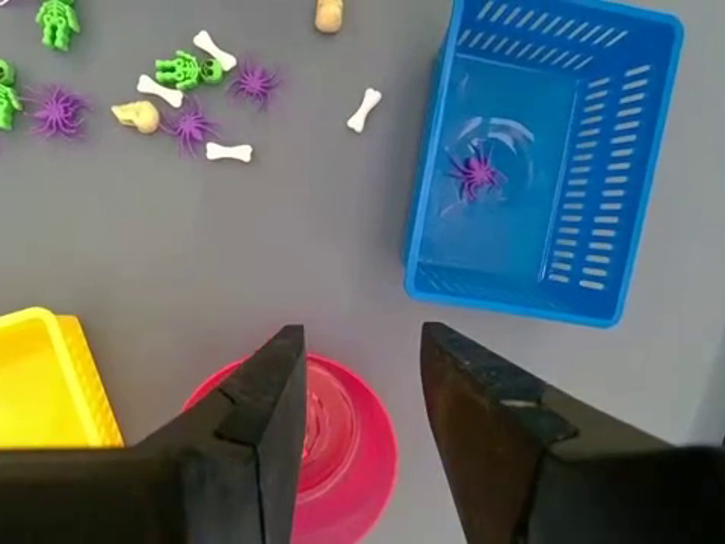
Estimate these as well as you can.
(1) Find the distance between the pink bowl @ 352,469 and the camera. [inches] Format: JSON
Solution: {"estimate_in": 11.4}
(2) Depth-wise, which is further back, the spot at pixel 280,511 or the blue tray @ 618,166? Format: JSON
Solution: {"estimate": "blue tray @ 618,166"}
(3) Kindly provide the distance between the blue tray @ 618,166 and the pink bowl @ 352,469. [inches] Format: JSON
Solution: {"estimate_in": 8.7}
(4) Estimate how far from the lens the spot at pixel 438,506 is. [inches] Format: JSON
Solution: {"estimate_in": 12.3}
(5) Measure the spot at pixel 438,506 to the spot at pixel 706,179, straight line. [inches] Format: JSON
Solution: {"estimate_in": 10.3}
